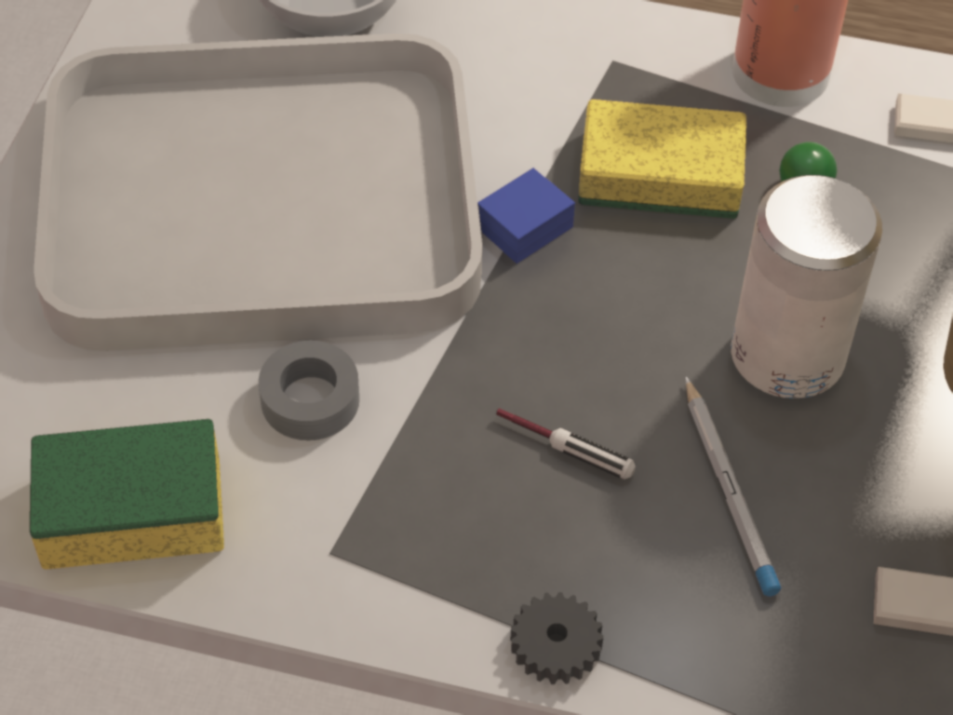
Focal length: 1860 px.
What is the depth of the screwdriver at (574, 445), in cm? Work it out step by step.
Physical span ≈ 8.4 cm
Edges: (497, 411), (633, 471)
Span in pixels = √((633 - 497)² + (471 - 411)²) = 149 px
Distance = focal length · physical span / span in pixels = 1860 · 8.4 / 149 = 104.9 cm
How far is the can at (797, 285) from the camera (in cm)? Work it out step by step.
Physical span ≈ 6.4 cm
Edges: (746, 272), (862, 302)
Span in pixels = √((862 - 746)² + (302 - 272)²) = 120 px
Distance = focal length · physical span / span in pixels = 1860 · 6.4 / 120 = 99.2 cm
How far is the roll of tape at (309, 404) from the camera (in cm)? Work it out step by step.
Physical span ≈ 5.9 cm
Edges: (305, 340), (312, 440)
Span in pixels = √((312 - 305)² + (440 - 340)²) = 100 px
Distance = focal length · physical span / span in pixels = 1860 · 5.9 / 100 = 109.7 cm
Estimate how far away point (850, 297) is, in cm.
99.0
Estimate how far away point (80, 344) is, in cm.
107.3
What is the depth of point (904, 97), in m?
1.190
